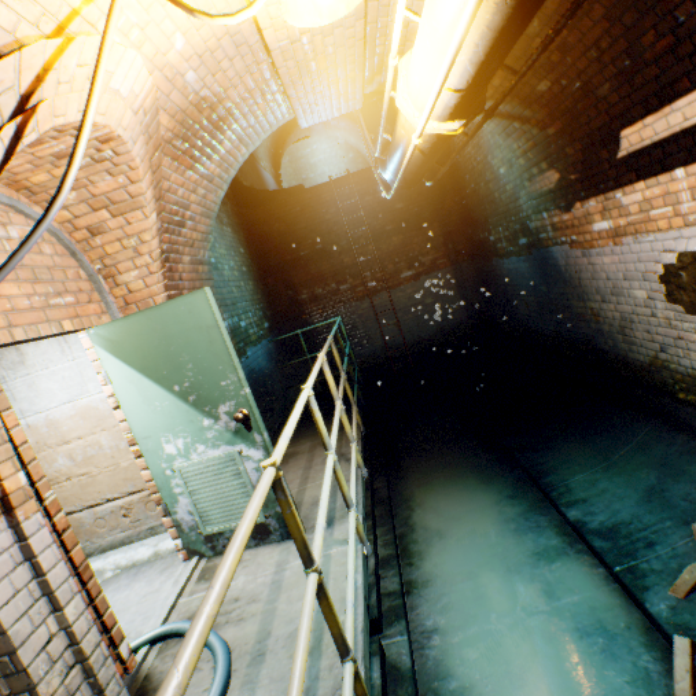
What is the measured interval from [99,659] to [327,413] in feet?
15.3

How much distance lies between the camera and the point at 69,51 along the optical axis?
2.32 m

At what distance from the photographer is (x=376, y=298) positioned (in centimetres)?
1019

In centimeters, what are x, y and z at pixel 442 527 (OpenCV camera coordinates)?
(103, 194, 470)

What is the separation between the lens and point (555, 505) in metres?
4.27

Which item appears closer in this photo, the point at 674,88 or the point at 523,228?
the point at 674,88

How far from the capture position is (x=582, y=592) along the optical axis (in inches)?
130

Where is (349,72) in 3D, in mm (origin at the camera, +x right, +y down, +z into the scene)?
(24, -2728, 4340)

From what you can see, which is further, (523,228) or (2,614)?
(523,228)

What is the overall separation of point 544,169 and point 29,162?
488 centimetres

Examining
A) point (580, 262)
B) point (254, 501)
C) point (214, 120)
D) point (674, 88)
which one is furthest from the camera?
point (580, 262)

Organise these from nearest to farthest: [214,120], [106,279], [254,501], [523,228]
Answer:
[254,501] → [106,279] → [214,120] → [523,228]

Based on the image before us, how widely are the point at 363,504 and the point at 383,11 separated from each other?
4.17 meters

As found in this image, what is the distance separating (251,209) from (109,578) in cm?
762

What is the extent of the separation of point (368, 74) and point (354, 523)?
4.52 m

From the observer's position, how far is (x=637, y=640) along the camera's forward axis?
2.80 metres

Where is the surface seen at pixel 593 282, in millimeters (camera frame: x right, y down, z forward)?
(2885, -774, 4987)

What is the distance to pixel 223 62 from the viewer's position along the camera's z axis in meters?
3.54

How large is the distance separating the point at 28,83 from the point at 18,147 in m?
0.31

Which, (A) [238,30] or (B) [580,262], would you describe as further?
(B) [580,262]

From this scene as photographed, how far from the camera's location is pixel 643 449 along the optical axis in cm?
420

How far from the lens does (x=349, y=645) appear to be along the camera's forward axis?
1958 mm

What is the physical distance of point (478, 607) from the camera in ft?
11.6
